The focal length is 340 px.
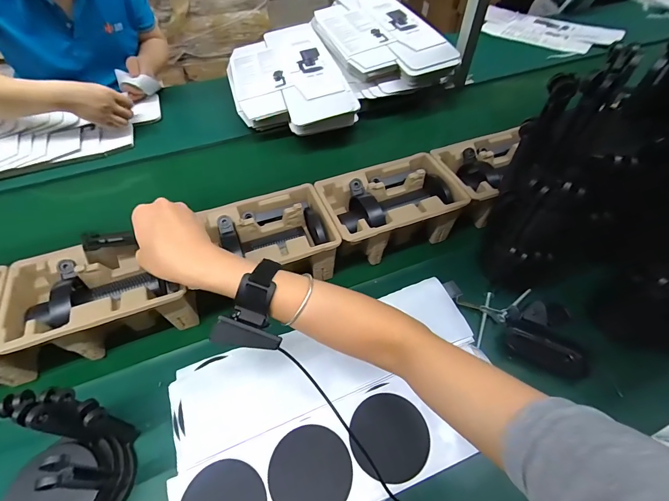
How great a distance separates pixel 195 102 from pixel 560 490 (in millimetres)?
1059

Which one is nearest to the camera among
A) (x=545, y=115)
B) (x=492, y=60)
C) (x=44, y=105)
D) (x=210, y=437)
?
(x=545, y=115)

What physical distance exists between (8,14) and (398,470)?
1181mm

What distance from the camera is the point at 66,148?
2.552 ft

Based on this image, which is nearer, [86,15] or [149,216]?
[149,216]

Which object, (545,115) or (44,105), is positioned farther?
(44,105)

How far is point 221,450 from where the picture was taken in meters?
0.418

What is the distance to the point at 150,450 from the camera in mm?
438

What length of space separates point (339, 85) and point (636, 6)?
5.360 feet

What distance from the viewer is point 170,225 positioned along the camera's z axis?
1.124 feet

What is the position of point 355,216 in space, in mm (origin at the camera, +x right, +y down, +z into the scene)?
(36, -59, 587)

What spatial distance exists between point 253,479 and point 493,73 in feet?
4.597

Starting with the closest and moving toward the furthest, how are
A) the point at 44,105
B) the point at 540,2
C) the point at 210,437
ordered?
the point at 210,437, the point at 44,105, the point at 540,2

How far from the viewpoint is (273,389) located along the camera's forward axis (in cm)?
45.3

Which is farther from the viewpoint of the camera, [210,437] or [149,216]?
[210,437]

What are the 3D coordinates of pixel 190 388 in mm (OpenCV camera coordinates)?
(-188, 179, 443)

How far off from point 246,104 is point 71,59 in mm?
501

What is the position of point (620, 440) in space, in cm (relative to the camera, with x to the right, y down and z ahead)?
(16.2, 10.8, 19.3)

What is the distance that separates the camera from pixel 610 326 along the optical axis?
515 mm

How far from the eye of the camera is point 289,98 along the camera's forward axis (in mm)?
813

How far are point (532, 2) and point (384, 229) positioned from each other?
4.871 ft

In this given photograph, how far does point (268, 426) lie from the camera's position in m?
0.436

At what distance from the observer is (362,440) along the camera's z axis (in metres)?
0.407
